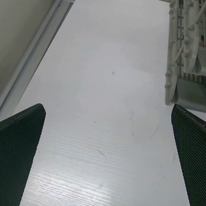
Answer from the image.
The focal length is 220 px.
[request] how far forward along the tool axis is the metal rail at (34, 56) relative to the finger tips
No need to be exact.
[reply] Around 28 centimeters forward.
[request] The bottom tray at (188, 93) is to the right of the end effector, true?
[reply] yes
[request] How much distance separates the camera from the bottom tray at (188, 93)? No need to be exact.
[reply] Close to 45 centimeters.
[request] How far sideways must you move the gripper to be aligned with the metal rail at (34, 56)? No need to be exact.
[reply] Roughly 18 centimeters left for the metal rail at (34, 56).
